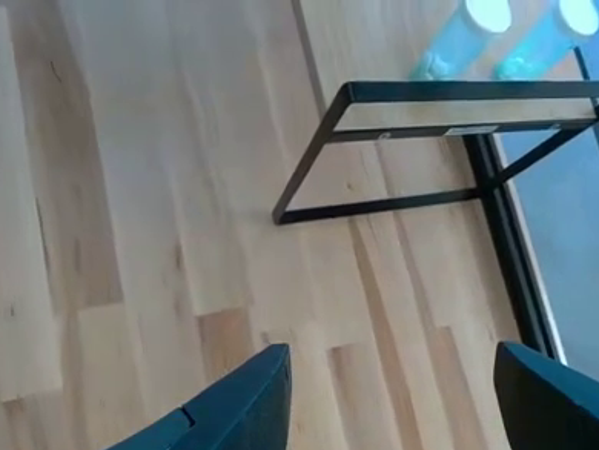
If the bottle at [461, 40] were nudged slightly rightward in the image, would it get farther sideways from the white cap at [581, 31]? No
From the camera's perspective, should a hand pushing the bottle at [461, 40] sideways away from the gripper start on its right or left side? Left
